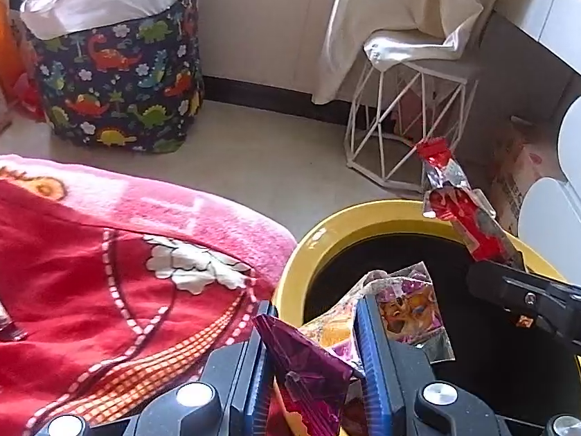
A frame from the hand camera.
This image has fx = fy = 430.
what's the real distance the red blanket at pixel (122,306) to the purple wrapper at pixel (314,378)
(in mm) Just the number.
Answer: 195
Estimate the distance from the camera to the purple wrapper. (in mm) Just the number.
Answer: 100
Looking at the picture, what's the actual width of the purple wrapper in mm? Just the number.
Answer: 16
